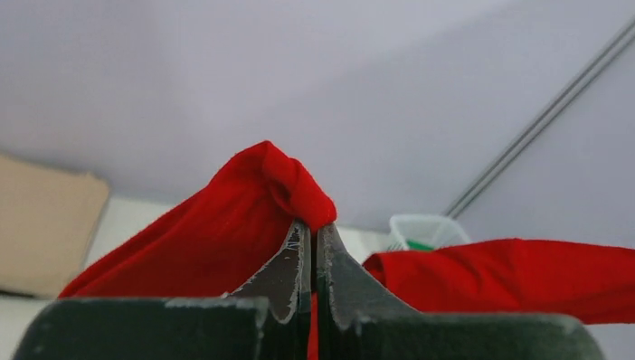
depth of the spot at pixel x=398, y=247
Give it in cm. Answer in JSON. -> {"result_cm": 92.0}
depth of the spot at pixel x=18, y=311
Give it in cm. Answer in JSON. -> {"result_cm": 52.8}
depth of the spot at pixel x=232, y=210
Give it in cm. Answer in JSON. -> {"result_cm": 15.8}
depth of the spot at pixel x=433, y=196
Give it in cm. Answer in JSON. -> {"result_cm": 105.1}
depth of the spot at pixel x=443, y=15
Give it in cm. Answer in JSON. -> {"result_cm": 67.7}
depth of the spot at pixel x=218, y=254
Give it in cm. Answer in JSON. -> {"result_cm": 15.9}
